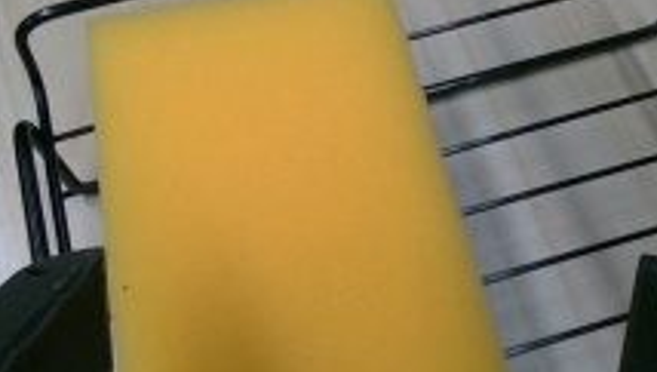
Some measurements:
the spot at pixel (x=590, y=235) depth value	202 millimetres
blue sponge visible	No
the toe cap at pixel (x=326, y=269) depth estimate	Not in this picture
